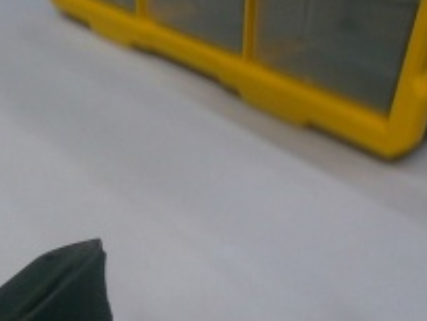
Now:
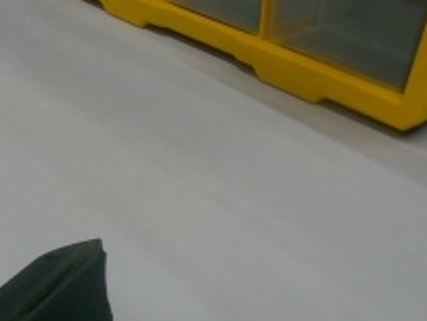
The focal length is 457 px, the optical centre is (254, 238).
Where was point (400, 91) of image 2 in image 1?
[385, 116]
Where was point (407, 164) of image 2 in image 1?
[392, 194]
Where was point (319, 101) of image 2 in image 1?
[304, 127]
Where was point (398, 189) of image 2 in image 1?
[382, 224]
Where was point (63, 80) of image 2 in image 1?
[45, 113]
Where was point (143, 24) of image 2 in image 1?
[129, 46]
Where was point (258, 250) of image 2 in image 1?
[229, 301]
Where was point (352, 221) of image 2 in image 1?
[330, 263]
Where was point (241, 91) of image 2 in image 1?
[225, 117]
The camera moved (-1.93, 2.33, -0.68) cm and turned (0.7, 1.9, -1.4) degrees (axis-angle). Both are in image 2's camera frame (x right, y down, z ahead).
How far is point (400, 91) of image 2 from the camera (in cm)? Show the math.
Same point in image 1: (385, 116)
Lens distortion: small
With the camera's turn undone = (385, 116) rotated by (-0.7, -1.9, 1.4) degrees = (371, 126)
Disparity in y = 126 - 91 = 35 px
Pixels from centre = 126 - 238 = -112 px
Depth = (focal length * move down - pixels from centre * move ahead) / disparity = (457 * 2.33 - (-112) * (-0.68)) / 35 = (1064.81 - 76.16) / 35 = 988.65 / 35 = 28.2 cm
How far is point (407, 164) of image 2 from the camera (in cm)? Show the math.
Same point in image 1: (392, 194)
Lens distortion: small
With the camera's turn undone = (392, 194) rotated by (-0.7, -1.9, 1.4) degrees = (376, 203)
Disparity in y = 203 - 164 = 39 px
Pixels from centre = 203 - 238 = -35 px
Depth = (focal length * move down - pixels from centre * move ahead) / disparity = (457 * 2.33 - (-35) * (-0.68)) / 39 = (1064.81 - 23.8) / 39 = 1041.01 / 39 = 26.7 cm
